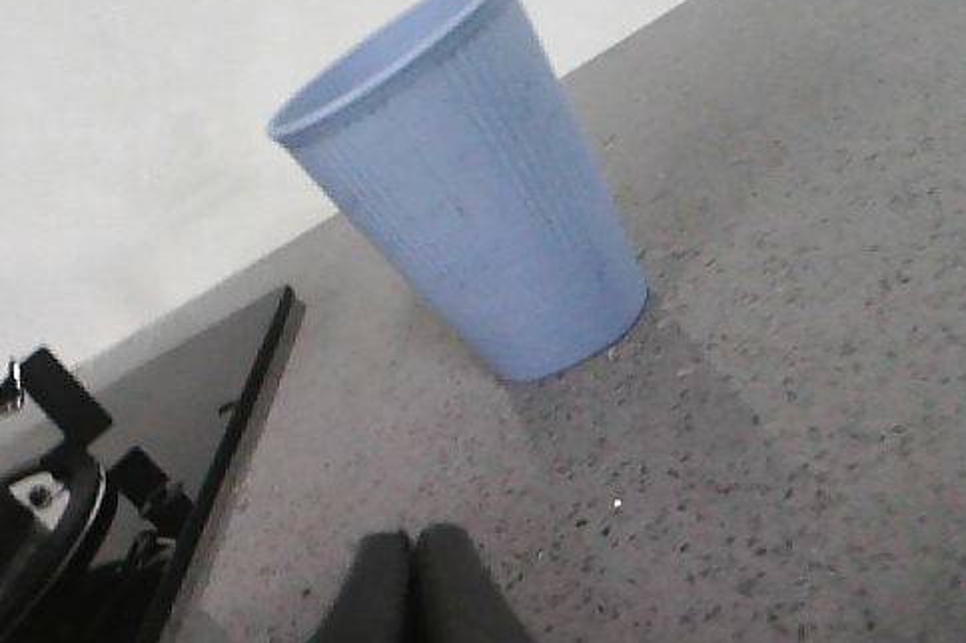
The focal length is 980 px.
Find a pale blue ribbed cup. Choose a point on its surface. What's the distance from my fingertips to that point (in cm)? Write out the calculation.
Where the fingertips would meet: pixel (434, 604), depth ≈ 11.7 cm
Pale blue ribbed cup: pixel (440, 132), depth ≈ 25.1 cm
Forward = object depth − fingertip depth = 25.1 − 11.7 = 13.4 cm
Right of the fingertips ≈ 0.5 cm
Down from the fingertips ≈ -8.3 cm
Distance = √(forward² + right² + down²) = √(13.4² + 0.5² + (-8.3)²) = 15.8 cm
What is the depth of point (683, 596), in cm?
20.1
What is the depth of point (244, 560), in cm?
31.9
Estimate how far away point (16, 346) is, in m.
0.647
